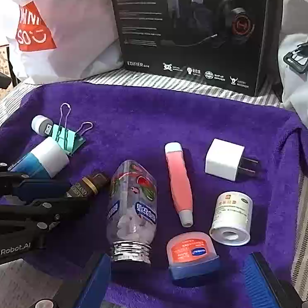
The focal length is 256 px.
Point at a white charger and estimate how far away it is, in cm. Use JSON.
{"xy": [226, 159], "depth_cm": 20.8}
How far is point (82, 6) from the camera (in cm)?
26.1
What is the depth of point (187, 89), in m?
0.323
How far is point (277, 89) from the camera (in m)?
0.314
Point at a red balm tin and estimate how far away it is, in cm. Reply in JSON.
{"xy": [193, 253], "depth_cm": 16.8}
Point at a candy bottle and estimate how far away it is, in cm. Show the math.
Pixel: (132, 207)
Edges: (108, 210), (157, 215)
Apparent size = √((157 - 108)² + (215 - 210)²) = 49 px
Physical size ≈ 3.6 cm
Distance from the camera = focal length × physical size / apparent size = 256 × 3.6 / 49 = 18.8 cm
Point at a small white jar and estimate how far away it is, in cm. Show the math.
Pixel: (230, 218)
Edges: (229, 245), (233, 191)
Apparent size = √((233 - 229)² + (245 - 191)²) = 54 px
Physical size ≈ 4.0 cm
Distance from the camera = focal length × physical size / apparent size = 256 × 4.0 / 54 = 19.0 cm
